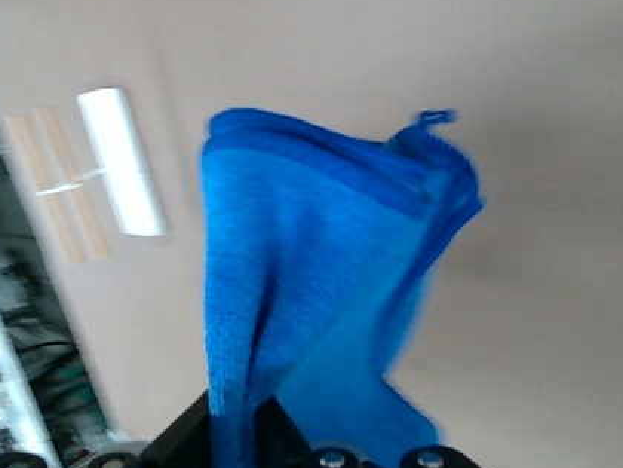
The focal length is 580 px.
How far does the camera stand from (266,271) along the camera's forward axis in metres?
0.137

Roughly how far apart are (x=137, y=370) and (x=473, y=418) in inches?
32.32

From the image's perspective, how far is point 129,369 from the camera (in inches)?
48.48

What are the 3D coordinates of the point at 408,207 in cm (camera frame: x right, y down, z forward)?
(2.3, -0.7, 14.0)

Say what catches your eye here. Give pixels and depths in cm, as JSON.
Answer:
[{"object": "towel", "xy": [324, 280], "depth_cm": 13.8}]

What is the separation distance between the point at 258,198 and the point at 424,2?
0.375m

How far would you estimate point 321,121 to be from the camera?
576 mm

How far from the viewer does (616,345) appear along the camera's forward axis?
458 mm

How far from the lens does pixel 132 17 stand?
28.90 inches

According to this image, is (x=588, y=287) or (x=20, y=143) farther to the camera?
(x=20, y=143)

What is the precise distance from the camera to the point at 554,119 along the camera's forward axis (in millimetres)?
422

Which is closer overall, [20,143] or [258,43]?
[258,43]

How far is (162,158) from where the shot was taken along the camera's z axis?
815mm

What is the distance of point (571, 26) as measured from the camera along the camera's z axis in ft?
1.276

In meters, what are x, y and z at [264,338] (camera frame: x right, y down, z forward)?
(-0.011, 0.024, 0.136)

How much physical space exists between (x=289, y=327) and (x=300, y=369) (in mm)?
11

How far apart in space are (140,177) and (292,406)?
78.1 centimetres

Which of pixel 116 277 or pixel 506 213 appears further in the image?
pixel 116 277
